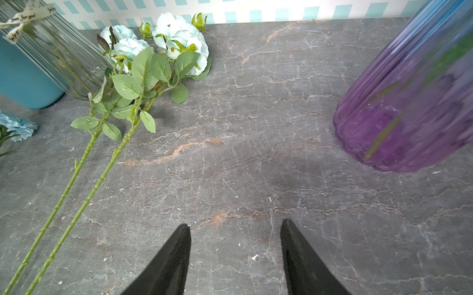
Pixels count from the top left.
### 4.1 centimeters forward along the gripper axis — would that still leave it short of the purple-blue vase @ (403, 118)? Write 1 for yes and 0 for no.
1

### how far is the purple-blue vase off the gripper centerline, left or right?
right 15.4 centimeters

### Figure out the distance from the fingertips to the green stem @ (77, 166).
about 30.0 centimeters

